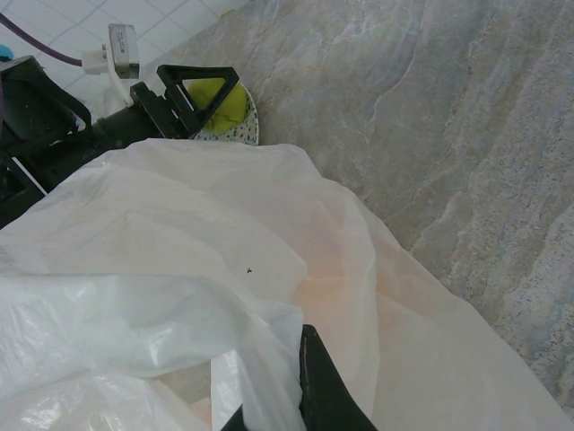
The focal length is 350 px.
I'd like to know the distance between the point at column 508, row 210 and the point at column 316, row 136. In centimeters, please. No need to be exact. Around 18 cm.
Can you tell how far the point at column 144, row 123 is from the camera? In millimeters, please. Depth: 331 mm.
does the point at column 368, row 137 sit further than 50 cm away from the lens nope
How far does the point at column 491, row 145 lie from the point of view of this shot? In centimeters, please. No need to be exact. Its depth is about 25 cm.
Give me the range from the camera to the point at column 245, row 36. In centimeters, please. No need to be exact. Close to 46 cm.
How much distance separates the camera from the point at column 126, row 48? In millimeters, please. The camera is 336 mm from the point at column 126, row 48.
